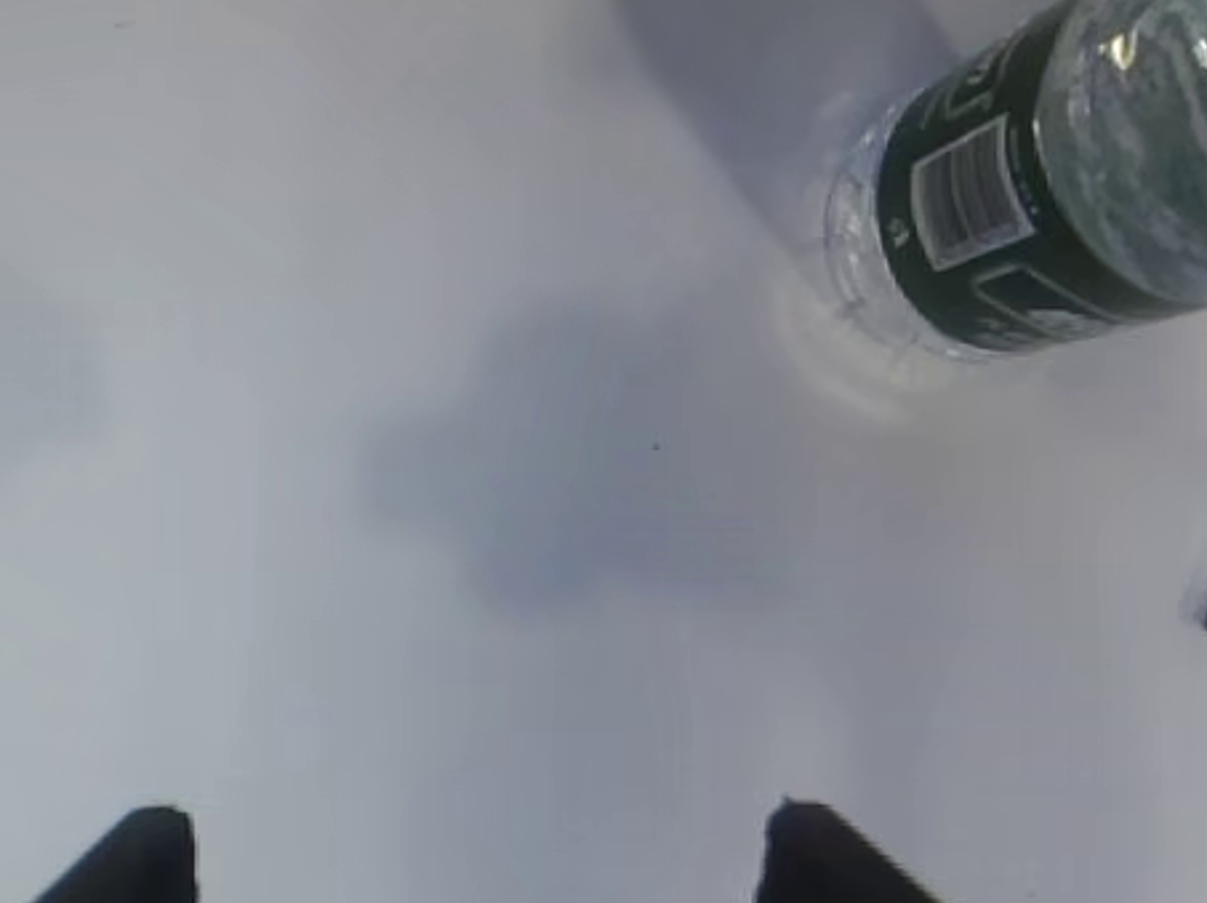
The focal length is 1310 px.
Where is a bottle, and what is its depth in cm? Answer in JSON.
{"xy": [1104, 174], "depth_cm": 19.8}
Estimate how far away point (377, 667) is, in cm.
26.7
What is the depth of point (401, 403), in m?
0.267
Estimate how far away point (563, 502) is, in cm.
27.4
